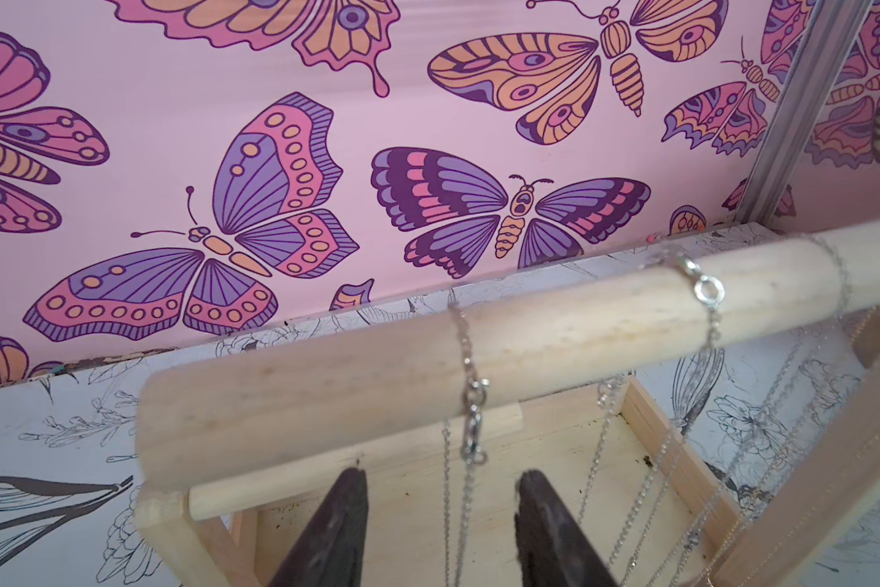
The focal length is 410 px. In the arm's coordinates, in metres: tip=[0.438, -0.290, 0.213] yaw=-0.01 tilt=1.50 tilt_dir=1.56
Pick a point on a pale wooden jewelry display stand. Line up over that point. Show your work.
Pale wooden jewelry display stand: pixel (252, 425)
Spot straight below the gripper: (445, 491)
Gap right in the picture ≈ -0.028 m
Gap up in the picture ≈ -0.016 m (measured in the arm's xy plane; from this camera angle, the point appears above the landing spot)
Picture right, in the arm's axes = (cos(yaw), sin(yaw)) = (cos(-0.01), sin(-0.01)) = (1.000, -0.010)
Picture up, in the arm's axes = (-sin(yaw), cos(yaw)) = (0.010, 1.000)
Move = gap right × picture right + gap up × picture up = -0.028 × (1.000, -0.010) + (-0.016) × (0.010, 1.000) = (-0.028, -0.016) m
Target = tip + move = (0.438, -0.290) + (-0.028, -0.016) = (0.410, -0.306) m
Length of the move = √((-0.028)² + (-0.016)²) = 0.032 m
Lined up to begin with (within 0.02 m)? 0.032 ≥ 0.02, so no
